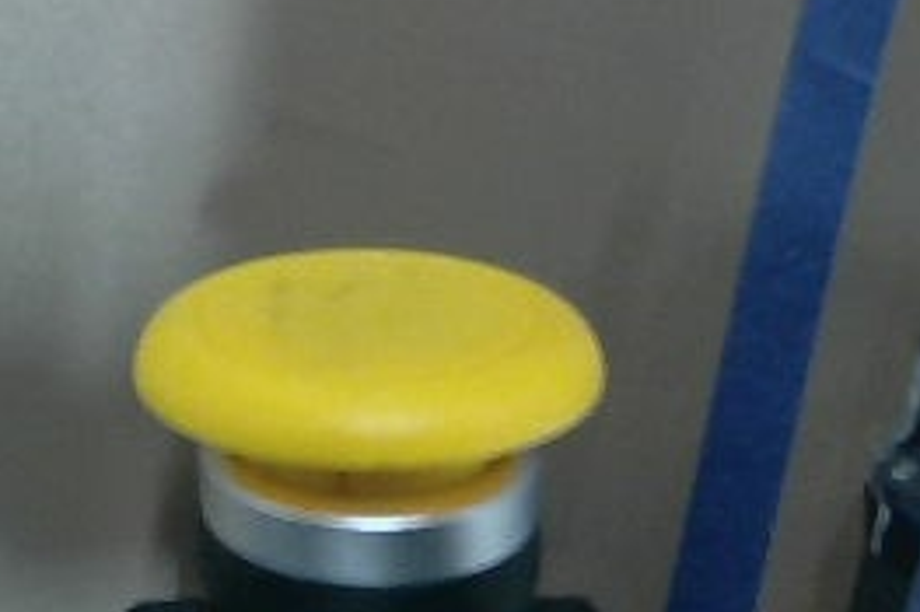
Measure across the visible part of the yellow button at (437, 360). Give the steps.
Actual size ~ 4.1 cm
Edges: (138, 360), (599, 360)
Apparent size = 599 - 138 = 461 px
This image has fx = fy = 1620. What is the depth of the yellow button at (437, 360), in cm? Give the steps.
Depth = focal length * actual size / apparent size = 1620 * 4.1 / 461 = 14.4 cm
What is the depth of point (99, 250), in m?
0.172
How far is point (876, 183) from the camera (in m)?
0.174
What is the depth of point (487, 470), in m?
0.137
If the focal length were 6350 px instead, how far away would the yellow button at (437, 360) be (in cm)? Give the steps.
Depth = focal length * actual size / apparent size = 6350 * 4.1 / 461 = 56.5 cm
